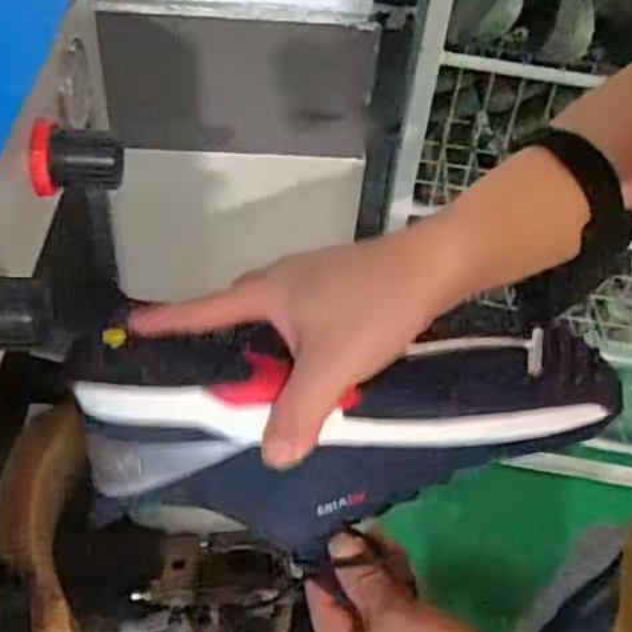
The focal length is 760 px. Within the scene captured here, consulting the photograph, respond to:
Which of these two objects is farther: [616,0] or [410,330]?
[616,0]

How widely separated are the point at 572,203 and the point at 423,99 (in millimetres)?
604

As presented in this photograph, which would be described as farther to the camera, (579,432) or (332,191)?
(332,191)

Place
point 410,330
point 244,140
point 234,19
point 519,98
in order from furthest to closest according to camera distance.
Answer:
point 519,98, point 244,140, point 234,19, point 410,330

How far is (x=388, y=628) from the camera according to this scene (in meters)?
0.42

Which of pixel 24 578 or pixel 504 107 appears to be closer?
pixel 24 578

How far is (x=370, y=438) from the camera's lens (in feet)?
1.33

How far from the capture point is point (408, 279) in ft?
1.27

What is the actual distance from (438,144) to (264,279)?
986mm

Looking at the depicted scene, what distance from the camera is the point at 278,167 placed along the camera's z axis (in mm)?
1083

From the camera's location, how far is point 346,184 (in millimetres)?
1112

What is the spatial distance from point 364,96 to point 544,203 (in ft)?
2.11

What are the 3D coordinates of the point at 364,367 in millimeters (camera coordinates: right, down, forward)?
(25, 26, 390)

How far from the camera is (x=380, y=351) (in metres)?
0.39

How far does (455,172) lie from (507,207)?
2.899ft

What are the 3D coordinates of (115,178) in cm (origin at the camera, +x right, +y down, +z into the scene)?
(-9.2, -6.3, 34.2)

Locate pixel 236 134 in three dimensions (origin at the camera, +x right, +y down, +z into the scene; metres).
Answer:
(-0.111, -0.254, 1.039)

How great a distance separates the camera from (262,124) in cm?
103.1

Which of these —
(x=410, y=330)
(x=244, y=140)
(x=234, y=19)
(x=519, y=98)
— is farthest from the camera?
(x=519, y=98)

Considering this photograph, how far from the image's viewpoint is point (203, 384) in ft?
1.31

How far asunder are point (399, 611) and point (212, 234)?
0.79m

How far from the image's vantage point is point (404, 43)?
1.21 m

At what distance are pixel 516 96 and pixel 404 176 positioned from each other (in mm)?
381
